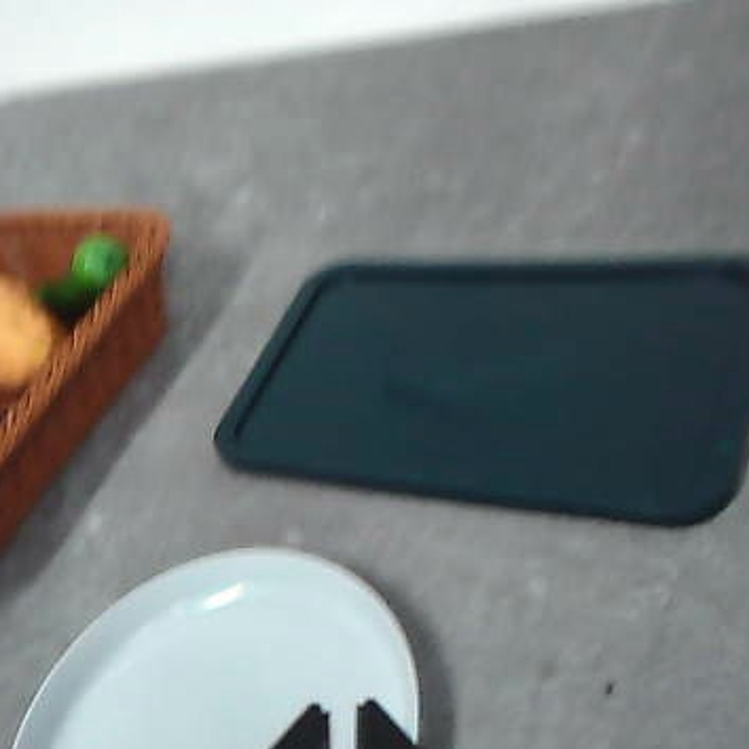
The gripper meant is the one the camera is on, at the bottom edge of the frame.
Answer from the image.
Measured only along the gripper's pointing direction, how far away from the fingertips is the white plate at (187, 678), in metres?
0.268
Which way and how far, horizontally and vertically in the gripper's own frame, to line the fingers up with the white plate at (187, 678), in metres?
0.069 to the left and 0.156 down
